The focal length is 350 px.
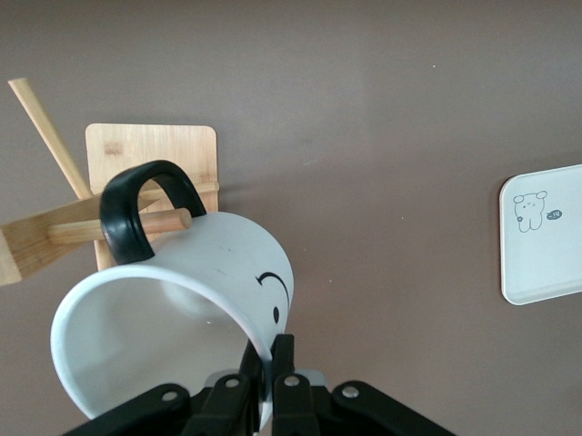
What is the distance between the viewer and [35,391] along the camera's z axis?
0.499m

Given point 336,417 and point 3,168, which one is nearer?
point 336,417

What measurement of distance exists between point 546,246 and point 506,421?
33.1 cm

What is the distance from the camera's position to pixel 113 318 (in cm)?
16.9

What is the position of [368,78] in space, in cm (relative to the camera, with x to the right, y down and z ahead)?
(10.3, -19.9, 48.5)

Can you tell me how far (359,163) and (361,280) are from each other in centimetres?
17.8

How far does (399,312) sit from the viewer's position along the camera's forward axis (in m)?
0.562

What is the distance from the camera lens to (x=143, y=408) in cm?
10.3

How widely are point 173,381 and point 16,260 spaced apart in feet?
0.309

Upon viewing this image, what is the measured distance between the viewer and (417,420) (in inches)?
3.76

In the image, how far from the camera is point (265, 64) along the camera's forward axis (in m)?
0.462

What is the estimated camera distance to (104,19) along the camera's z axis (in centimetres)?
42.5

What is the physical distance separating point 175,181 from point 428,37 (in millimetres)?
468

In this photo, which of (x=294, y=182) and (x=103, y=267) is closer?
(x=103, y=267)

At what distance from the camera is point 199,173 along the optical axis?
0.468 m

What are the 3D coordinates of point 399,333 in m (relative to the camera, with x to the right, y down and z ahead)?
(0.171, 0.181, 0.569)

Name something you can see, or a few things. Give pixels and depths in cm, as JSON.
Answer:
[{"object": "black handle", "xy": [135, 201], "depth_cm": 13.8}]

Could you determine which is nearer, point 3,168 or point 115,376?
point 115,376
